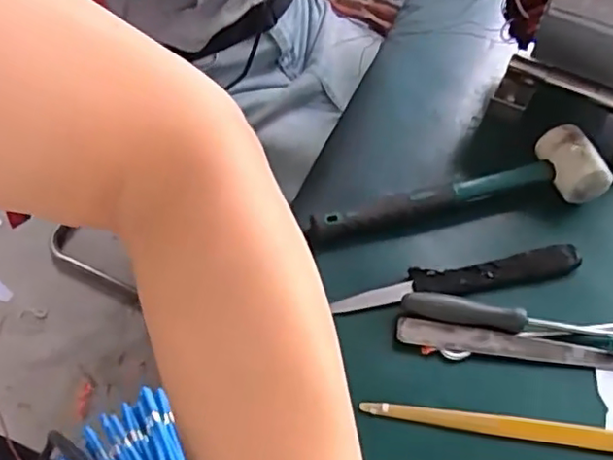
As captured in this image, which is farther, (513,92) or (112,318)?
(112,318)

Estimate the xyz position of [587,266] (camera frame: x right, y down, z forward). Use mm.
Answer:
(264, 35, 595)

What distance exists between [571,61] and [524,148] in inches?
4.04

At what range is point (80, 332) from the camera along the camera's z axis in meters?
1.365

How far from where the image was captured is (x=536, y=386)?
529 mm

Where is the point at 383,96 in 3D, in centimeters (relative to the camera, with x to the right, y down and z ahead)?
(9.0, -15.6, 72.9)

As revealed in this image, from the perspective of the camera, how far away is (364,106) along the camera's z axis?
725 mm

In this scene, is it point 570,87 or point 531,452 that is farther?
point 570,87

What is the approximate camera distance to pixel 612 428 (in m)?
0.514

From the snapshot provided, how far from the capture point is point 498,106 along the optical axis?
0.696m

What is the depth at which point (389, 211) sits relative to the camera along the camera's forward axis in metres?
0.598

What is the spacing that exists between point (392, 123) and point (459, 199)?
133 millimetres

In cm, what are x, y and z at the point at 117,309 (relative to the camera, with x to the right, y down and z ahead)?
(-42.4, 17.8, 137.9)

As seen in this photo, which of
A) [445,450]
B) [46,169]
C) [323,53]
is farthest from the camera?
[323,53]

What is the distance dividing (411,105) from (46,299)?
1.038 meters

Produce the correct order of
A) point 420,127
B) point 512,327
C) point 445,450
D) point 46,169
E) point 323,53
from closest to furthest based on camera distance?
1. point 46,169
2. point 445,450
3. point 512,327
4. point 420,127
5. point 323,53

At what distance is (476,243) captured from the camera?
2.055ft

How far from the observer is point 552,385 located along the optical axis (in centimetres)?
53.1

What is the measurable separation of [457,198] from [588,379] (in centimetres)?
19.9

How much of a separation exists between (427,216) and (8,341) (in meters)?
1.109

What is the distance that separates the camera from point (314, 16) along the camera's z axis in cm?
101.0

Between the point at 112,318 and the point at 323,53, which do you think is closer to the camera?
the point at 323,53

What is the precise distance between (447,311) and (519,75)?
1.007ft
